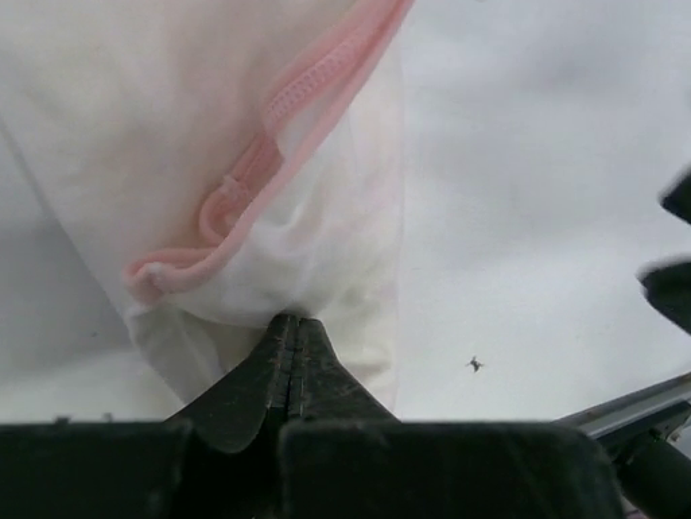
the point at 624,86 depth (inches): 8
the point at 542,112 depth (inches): 7
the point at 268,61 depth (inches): 5
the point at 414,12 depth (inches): 5
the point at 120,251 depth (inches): 5
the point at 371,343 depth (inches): 7
